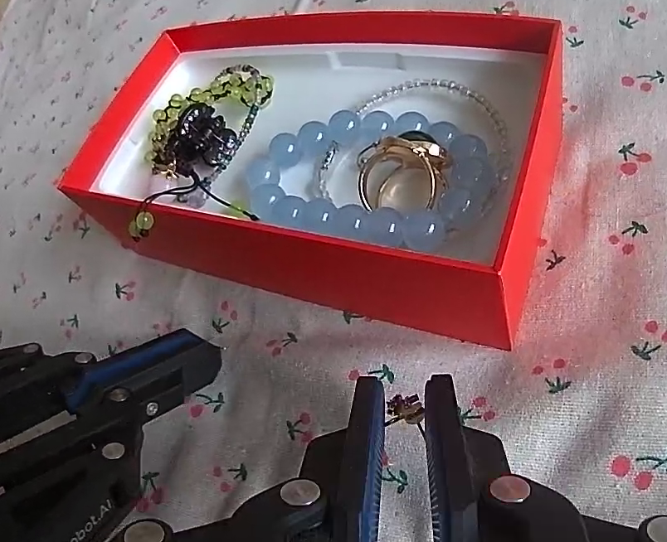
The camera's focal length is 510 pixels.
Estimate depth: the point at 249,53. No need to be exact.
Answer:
8 inches.
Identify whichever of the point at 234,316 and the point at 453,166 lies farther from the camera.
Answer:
The point at 234,316.
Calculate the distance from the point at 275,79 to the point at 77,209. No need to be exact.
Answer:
6 inches.
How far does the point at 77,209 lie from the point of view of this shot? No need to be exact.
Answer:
10 inches.
